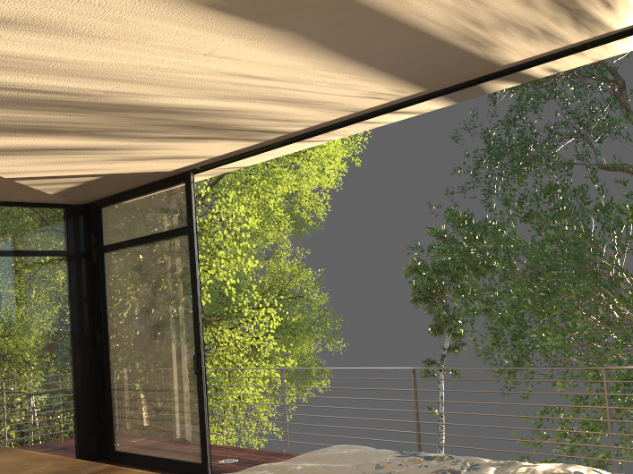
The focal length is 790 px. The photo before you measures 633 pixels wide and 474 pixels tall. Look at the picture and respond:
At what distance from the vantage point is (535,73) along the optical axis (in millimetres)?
4679

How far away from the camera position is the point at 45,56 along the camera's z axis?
2.52 metres

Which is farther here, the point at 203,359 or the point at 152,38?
the point at 203,359

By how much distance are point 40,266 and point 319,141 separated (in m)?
3.11

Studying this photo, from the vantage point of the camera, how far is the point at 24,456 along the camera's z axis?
1.77 meters

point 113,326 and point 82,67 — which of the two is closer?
point 82,67

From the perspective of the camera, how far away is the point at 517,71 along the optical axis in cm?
427

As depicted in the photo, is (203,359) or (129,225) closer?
(203,359)

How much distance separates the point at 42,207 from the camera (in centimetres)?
772

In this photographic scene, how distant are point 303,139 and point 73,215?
3.24 m

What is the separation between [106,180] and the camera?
20.5 ft

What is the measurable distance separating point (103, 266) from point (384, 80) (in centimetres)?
459

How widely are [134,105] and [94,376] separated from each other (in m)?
4.91

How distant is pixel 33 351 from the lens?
24.6 ft

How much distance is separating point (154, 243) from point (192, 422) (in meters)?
1.59

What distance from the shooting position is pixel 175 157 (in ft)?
18.3

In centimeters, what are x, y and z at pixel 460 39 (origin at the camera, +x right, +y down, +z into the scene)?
(60, -82, 329)

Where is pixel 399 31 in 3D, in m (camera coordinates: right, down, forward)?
(0.31, -0.77, 2.97)

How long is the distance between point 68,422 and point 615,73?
27.9 feet

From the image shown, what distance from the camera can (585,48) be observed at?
396 cm

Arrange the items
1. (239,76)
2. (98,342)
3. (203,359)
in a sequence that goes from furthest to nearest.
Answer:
(98,342)
(203,359)
(239,76)

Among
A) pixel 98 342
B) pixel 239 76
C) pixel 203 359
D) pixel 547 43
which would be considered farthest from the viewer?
pixel 98 342

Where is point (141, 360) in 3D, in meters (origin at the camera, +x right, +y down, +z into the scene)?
(-1.56, 1.11, 7.18)
